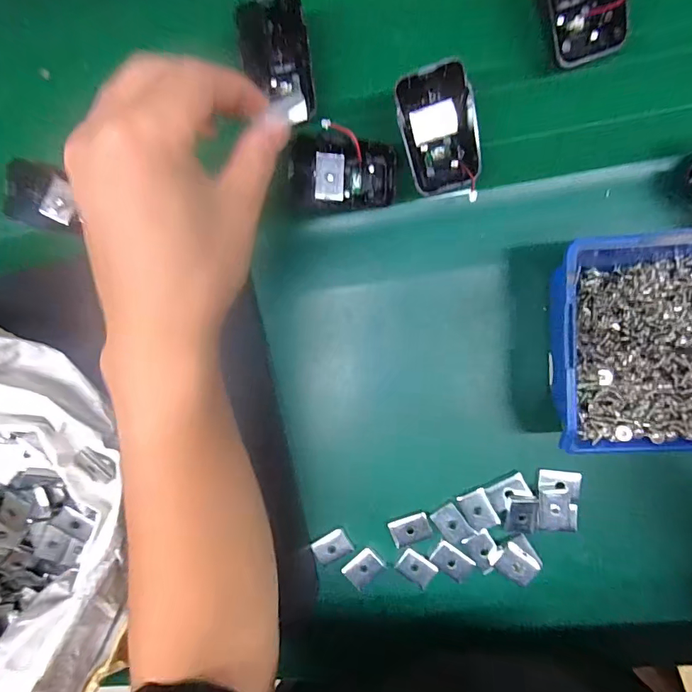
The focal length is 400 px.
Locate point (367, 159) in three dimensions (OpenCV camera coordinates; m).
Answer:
(0.015, -0.125, 0.272)

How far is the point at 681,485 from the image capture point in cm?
27.6

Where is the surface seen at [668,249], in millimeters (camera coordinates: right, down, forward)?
(188, -56, 235)

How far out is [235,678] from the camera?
0.214m

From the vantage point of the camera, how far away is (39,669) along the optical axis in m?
0.232

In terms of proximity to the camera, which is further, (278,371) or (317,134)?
(278,371)

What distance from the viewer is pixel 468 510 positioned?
0.287 m

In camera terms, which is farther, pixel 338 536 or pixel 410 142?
pixel 338 536

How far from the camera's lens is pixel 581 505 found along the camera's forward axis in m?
0.282

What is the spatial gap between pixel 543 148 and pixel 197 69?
0.769 feet

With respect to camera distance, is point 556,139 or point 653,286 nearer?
point 653,286

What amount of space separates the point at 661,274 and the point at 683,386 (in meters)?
0.067

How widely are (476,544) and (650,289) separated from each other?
0.202 m

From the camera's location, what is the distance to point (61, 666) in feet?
0.808

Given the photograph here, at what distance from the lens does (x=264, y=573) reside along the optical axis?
0.246m

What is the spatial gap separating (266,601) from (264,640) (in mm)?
21

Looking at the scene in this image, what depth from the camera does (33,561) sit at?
316 millimetres

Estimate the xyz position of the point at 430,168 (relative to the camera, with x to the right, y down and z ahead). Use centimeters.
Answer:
(5.7, -12.0, 27.2)

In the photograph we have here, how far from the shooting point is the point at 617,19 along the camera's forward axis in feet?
0.794

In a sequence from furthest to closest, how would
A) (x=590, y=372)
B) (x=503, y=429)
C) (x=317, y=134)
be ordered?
(x=503, y=429) > (x=317, y=134) > (x=590, y=372)

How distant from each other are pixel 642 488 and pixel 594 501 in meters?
0.033

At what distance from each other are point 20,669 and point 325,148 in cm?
36.0

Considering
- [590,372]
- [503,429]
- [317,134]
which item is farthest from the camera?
[503,429]
